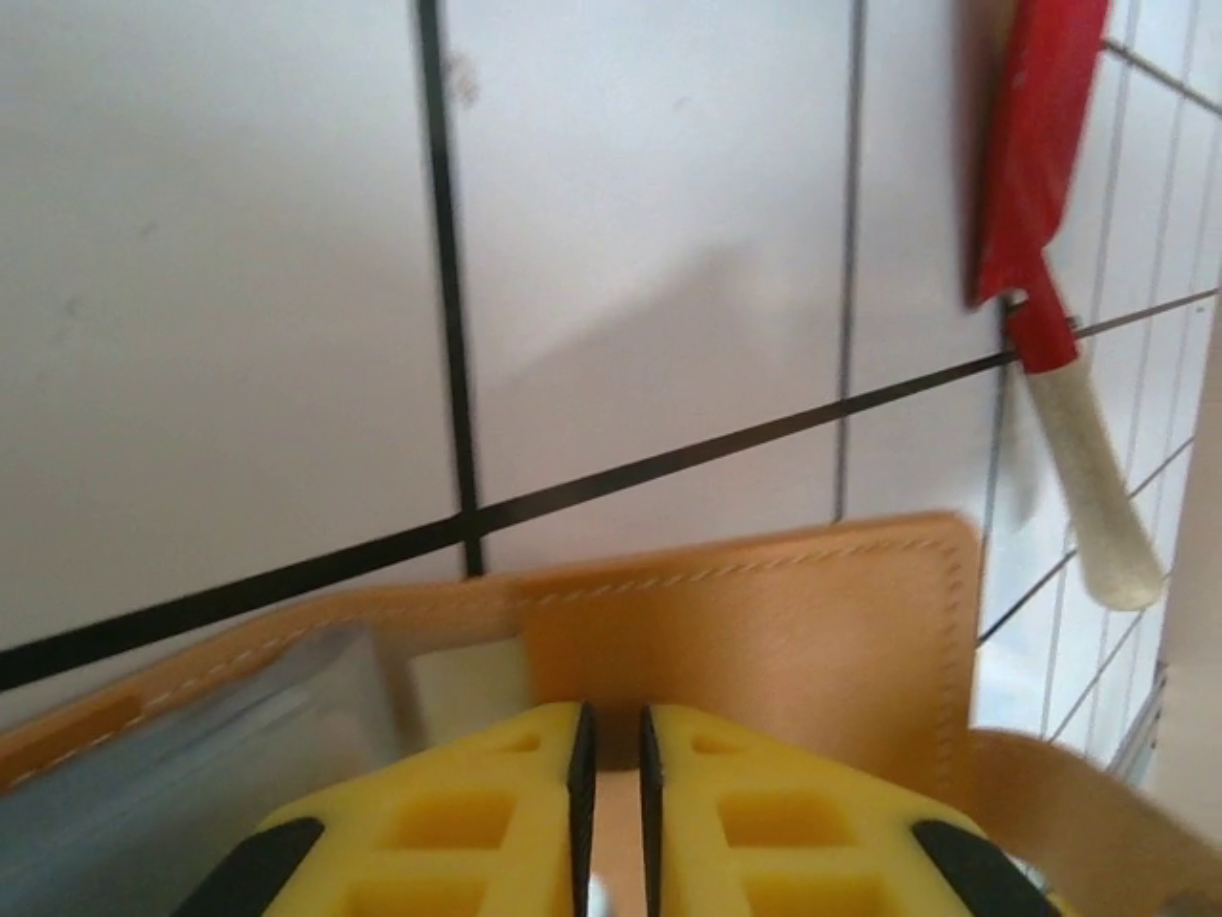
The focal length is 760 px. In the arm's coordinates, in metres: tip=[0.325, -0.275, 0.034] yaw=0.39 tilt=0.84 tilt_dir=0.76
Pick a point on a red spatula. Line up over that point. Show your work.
Red spatula: at (1058, 33)
Where the gripper would land: (615, 736)
Gap right in the picture ≈ 0.160 m
Gap up in the picture ≈ 0.120 m
Picture right, in the arm's axes = (cos(yaw), sin(yaw)) = (cos(0.39), sin(0.39)) = (0.925, 0.380)
Picture up, in the arm's axes = (-sin(yaw), cos(yaw)) = (-0.380, 0.925)
Move = gap right · picture right + gap up · picture up = 0.160 · (0.925, 0.380) + 0.120 · (-0.380, 0.925) = (0.102, 0.172) m
Target = tip + move = (0.325, -0.275) + (0.102, 0.172) = (0.427, -0.103) m
Distance to move = √(0.102² + 0.172²) = 0.200 m
Lined up before the move (within 0.02 m)? 0.200 ≥ 0.02, so no
